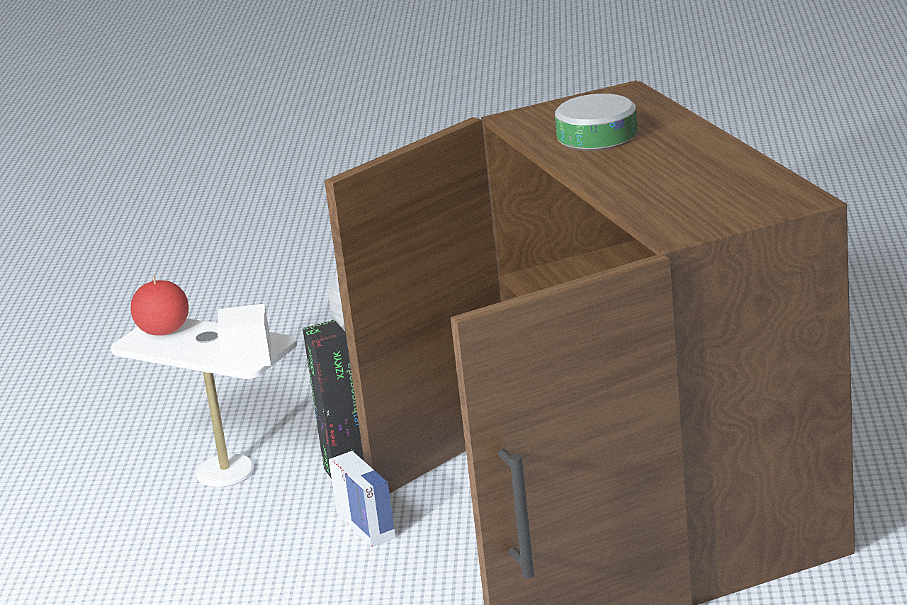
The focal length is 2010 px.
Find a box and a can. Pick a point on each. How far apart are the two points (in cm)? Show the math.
Box: at (362, 498), depth ≈ 214.8 cm
Can: at (596, 122), depth ≈ 207.6 cm
Gap in the image plane ≈ 46.4 cm
Depth gap = 214.8 − 207.6 = 7.2 cm
Distance = √(gap in the image plane² + depth gap²) = √(46.4² + 7.2²) = 47.0 cm
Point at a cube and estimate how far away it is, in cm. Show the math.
Location: (244, 337)
Edges: (240, 307), (247, 367)
Size in the image = √((247 − 240)² + (367 − 307)²) = 60 px
Real size ≈ 6.8 cm
Distance = focal length × real size / size in the image = 2010 × 6.8 / 60 = 227.8 cm
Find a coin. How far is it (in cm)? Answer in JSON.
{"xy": [206, 337], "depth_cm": 228.3}
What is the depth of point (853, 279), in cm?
264.3
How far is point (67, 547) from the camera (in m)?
2.234
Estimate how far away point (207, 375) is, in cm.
228.8
